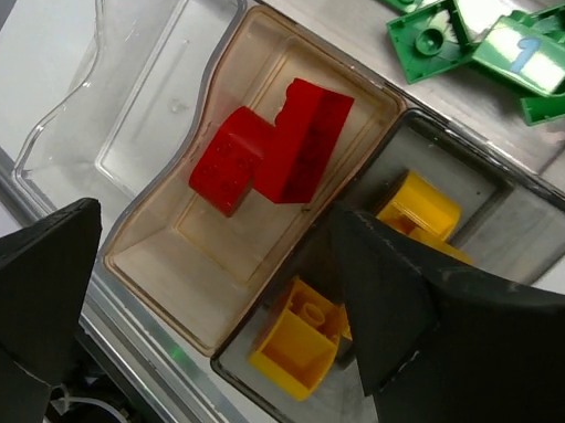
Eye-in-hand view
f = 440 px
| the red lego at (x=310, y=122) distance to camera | 21.9 cm |
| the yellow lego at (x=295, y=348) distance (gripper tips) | 10.2 cm |
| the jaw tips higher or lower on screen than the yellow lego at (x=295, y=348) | higher |
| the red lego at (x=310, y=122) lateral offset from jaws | right 4.5 cm |
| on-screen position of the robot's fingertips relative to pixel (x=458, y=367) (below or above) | above |
